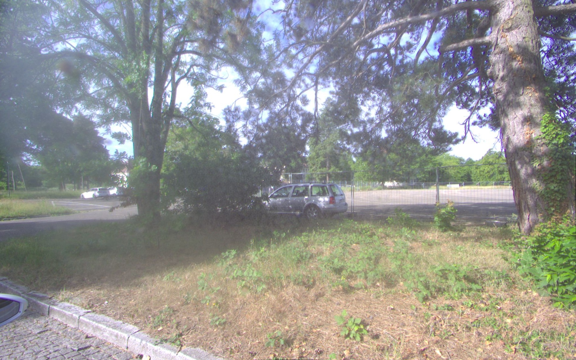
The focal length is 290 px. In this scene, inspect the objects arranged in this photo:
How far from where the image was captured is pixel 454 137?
1087 cm

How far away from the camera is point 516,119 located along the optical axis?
480 cm

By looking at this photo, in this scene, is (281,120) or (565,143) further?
(281,120)

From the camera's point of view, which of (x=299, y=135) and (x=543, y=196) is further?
(x=299, y=135)

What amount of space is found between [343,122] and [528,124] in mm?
7438

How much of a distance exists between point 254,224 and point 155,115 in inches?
158

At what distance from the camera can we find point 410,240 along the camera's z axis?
6.20m

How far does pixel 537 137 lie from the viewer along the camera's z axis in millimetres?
4533

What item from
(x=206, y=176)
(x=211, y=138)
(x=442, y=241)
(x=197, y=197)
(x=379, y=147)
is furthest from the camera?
(x=379, y=147)

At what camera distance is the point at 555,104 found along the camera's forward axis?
4.73m

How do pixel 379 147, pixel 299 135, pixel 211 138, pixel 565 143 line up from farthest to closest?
pixel 379 147 → pixel 211 138 → pixel 299 135 → pixel 565 143

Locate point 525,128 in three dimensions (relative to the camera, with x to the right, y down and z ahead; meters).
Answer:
(3.76, -0.87, 4.67)

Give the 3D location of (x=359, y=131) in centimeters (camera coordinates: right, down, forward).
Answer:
(338, -244, 1398)

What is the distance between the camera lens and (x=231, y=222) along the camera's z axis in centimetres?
968

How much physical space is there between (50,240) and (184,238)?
296 centimetres

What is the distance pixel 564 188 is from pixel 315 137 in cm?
650

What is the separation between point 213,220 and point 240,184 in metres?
1.71

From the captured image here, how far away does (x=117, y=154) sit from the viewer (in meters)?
5.42

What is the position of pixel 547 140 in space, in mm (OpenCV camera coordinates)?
(3918, -656, 4460)

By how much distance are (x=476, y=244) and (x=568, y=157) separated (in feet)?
7.00

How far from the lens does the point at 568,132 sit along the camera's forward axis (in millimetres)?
4408

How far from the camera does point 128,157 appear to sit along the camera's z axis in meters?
5.40
